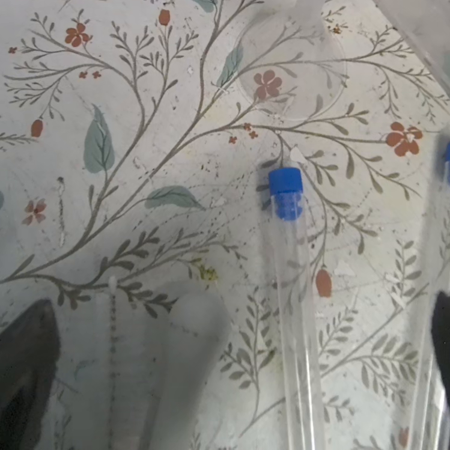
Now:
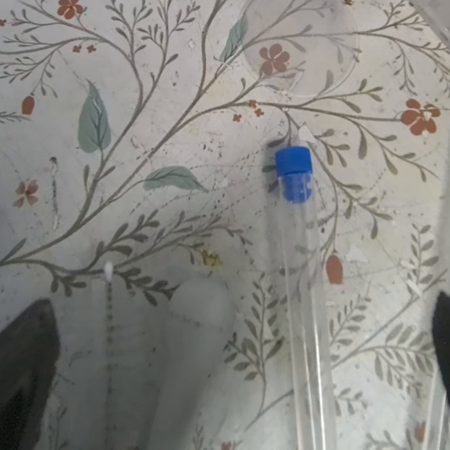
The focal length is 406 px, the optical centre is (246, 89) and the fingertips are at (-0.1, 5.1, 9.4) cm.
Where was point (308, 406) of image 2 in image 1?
[299, 412]
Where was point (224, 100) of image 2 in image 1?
[220, 123]
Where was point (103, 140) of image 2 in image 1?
[107, 161]
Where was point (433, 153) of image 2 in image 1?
[416, 173]
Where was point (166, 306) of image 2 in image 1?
[165, 318]
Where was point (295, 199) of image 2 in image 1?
[286, 217]
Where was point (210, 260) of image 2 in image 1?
[207, 274]
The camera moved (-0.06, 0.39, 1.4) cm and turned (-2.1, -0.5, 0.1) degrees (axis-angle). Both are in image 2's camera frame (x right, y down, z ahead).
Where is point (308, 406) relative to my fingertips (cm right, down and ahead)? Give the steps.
In image 1: (299, 412)
Lens distortion: small
With the camera's turn undone = (299, 412) rotated by (2.1, 0.5, -0.1) degrees = (302, 389)
Parallax in y = 389 − 406 = -17 px
Pixels from centre = 389 − 89 = 300 px
Depth = (focal length × move down − pixels from centre × move ahead) ÷ parallax = (406 × 0.39 − 300 × 1.4) ÷ (-17) = (158.34 − 420) ÷ (-17) = -261.66 ÷ (-17) = 15.4 cm
Right of the camera ≈ 2.4 cm
Down from the camera ≈ 11.3 cm
From the fingertips = (right, down, depth) − fingertips = (2.4, 11.3, 15.4) − (-0.1, 5.1, 9.4) = (2.5, 6.2, 6.0) cm
If I closed now, would that point be between the fingertips? no
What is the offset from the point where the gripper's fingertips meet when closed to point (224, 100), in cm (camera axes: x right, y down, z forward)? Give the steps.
In image 1: (220, 123)
Lens distortion: small
With the camera's turn undone = (220, 123) rotated by (2.1, 0.5, -0.1) degrees = (224, 108)
Parallax in y = 108 − 100 = 8 px, too small to triangulate
Estimated depth ≈ 19.4 cm
Right of the camera = (x − centre x) × depth ÷ focal length = (224 − 246) × 19.4 ÷ 406 = -1.1 cm
Down from the camera = (y − centre y) × depth ÷ focal length = (100 − 89) × 19.4 ÷ 406 = 0.5 cm
From the fingertips = (right, down, depth) − fingertips = (-1.1, 0.5, 19.4) − (-0.1, 5.1, 9.4) = (-1.0, -4.6, 10.0) cm
If I closed now, would that point be between the fingertips? no
